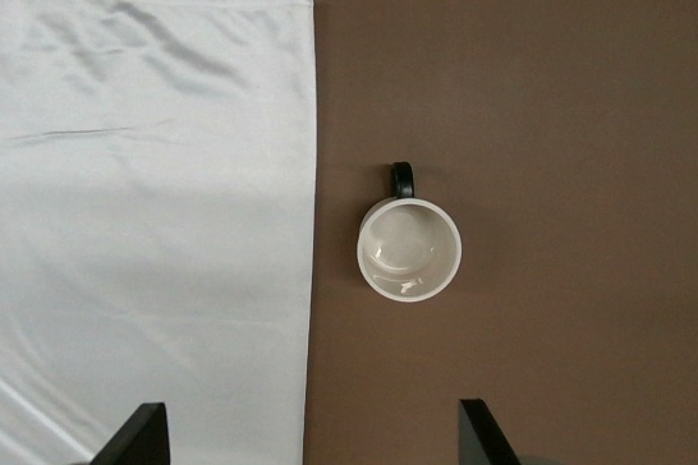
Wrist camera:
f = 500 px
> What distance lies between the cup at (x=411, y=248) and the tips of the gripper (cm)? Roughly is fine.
Roughly 38 cm.
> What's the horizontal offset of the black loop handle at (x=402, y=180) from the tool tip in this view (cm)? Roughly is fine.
Maybe 7 cm right.
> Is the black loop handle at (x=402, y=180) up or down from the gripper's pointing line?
The gripper should go up.
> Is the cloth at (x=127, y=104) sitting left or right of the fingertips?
Left.
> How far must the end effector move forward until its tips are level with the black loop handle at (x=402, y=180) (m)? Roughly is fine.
0.33 m ahead.
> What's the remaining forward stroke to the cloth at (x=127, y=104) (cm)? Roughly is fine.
37 cm ahead.
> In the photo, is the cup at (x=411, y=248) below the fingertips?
No.
